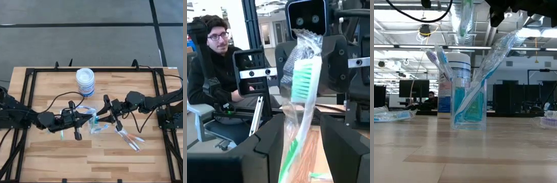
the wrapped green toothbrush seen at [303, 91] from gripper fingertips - 19 millimetres
